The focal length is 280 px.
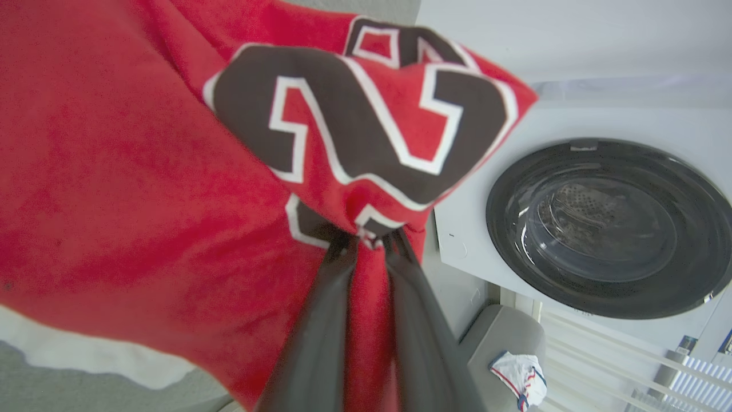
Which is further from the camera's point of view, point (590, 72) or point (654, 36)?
point (590, 72)

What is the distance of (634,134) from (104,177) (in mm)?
796

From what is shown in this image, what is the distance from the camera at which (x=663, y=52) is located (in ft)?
1.653

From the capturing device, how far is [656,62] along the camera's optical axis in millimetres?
530

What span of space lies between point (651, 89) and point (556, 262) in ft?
1.370

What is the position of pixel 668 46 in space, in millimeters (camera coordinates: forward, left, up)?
(488, -573, 297)

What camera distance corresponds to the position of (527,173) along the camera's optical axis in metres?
0.639

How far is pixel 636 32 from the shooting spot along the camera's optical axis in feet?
1.621

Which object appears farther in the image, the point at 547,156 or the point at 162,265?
the point at 547,156

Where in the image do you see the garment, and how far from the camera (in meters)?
(143, 171), 0.085 meters

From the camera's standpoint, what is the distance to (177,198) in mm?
88

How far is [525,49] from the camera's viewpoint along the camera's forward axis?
64.0cm

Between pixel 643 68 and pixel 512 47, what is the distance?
0.270 metres

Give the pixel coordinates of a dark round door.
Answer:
[606, 229]

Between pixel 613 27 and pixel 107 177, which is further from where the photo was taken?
pixel 613 27

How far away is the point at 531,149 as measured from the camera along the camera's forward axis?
676 mm

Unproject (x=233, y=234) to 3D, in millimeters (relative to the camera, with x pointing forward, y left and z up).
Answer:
(93, 43, -10)

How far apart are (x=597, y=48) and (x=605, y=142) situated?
0.197 metres

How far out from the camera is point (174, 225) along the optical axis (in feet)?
0.288
